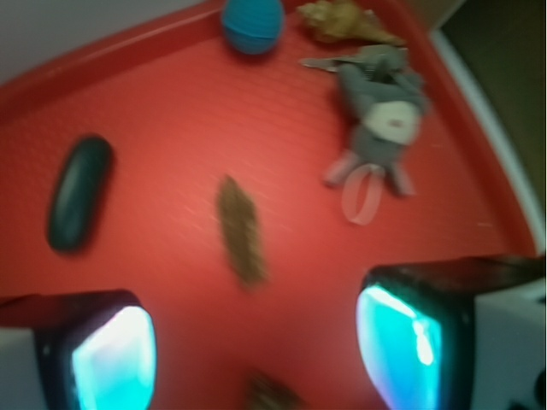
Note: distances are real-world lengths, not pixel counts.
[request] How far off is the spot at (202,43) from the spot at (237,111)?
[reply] That's roughly 0.057 m.
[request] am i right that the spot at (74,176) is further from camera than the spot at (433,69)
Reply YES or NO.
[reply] NO
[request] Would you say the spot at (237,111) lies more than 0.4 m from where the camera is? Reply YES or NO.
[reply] NO
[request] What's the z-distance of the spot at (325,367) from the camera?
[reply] Close to 0.173 m.
